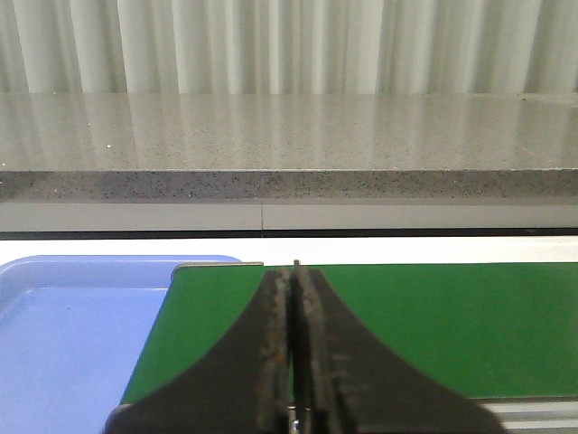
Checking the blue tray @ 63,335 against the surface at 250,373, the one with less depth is the surface at 250,373.
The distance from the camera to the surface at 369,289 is 0.346m.
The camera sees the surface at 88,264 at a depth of 0.459m.
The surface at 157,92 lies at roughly 1.072m from the camera.
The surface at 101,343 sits 0.391m from the camera.
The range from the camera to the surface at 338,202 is 0.564m.
